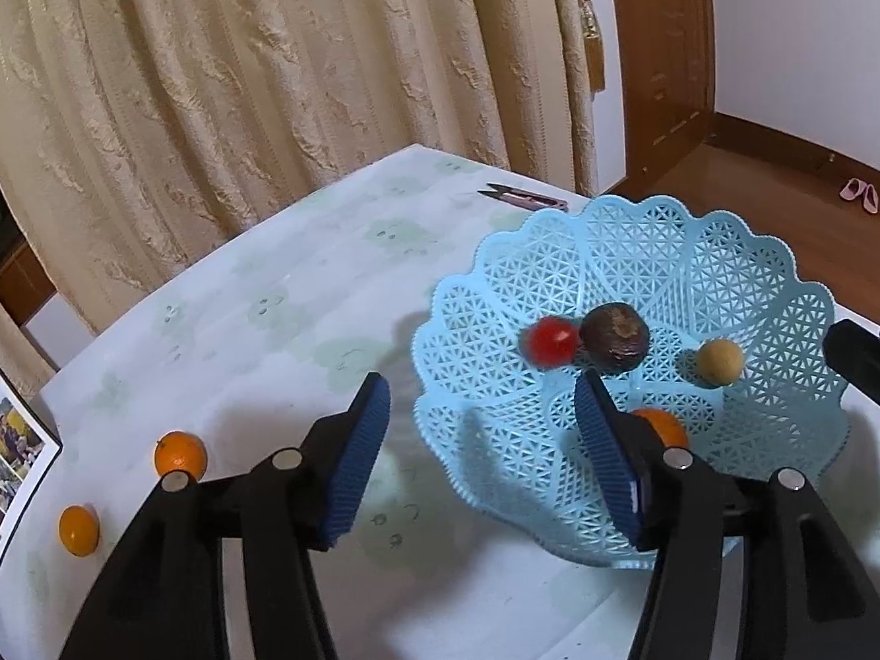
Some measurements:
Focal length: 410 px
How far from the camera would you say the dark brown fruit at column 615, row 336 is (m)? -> Roughly 0.202 meters.
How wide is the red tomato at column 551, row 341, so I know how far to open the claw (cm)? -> Roughly 2.9 centimeters.
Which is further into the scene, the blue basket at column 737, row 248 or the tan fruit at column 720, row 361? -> The blue basket.
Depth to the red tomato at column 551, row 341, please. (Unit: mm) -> Roughly 212 millimeters.
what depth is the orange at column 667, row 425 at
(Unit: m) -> Roughly 0.148 meters.
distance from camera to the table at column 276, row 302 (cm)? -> Roughly 32.8 centimeters.
